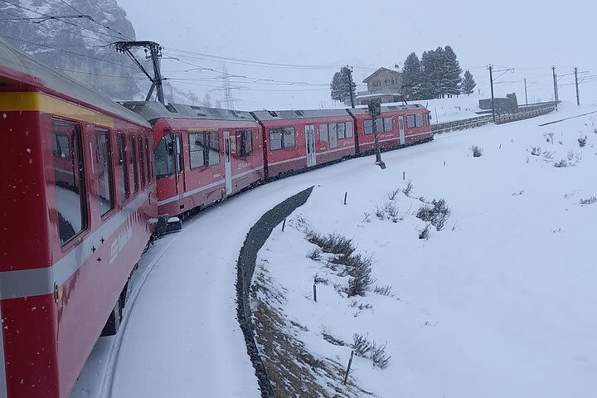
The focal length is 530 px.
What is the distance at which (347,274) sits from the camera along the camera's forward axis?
42.4ft

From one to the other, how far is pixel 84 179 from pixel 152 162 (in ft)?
22.7

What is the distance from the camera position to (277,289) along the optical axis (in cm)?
1023

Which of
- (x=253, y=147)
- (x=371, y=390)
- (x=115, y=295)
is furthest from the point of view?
(x=253, y=147)

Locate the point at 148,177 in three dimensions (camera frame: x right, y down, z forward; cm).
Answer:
(-291, -41, 1026)

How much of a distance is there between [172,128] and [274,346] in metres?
6.48

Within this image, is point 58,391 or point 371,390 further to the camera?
point 371,390

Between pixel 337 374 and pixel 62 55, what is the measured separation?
3105 inches

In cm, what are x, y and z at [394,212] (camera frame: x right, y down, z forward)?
(338, 48, 1862)

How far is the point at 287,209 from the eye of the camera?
14969mm

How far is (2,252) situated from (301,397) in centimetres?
386

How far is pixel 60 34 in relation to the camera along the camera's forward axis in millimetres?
77875

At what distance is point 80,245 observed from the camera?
433 cm

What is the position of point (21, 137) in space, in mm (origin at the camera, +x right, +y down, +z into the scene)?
(-1801, -402, 3438)

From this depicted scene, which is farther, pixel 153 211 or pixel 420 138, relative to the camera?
pixel 420 138

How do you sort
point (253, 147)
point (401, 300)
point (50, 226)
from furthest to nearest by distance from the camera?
point (253, 147) → point (401, 300) → point (50, 226)

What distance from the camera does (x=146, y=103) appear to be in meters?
12.1

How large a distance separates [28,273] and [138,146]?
19.3 ft

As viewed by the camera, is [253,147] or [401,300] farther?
[253,147]

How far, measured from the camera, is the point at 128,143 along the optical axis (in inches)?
308

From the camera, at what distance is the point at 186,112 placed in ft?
44.2

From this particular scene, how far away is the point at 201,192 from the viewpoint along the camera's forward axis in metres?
13.6

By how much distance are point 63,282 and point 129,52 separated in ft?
45.3
